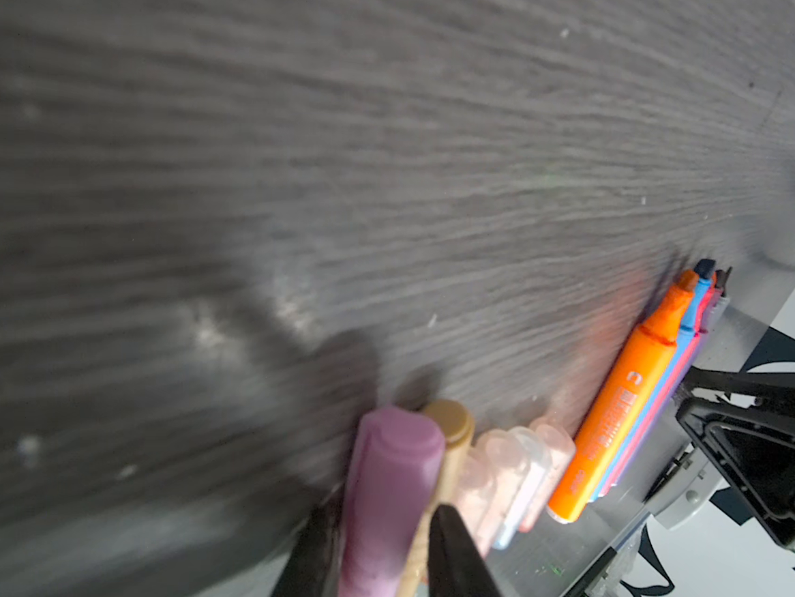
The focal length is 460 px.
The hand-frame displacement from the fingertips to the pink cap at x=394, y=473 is 0 inches right, 1 inch up and 0 inches back.
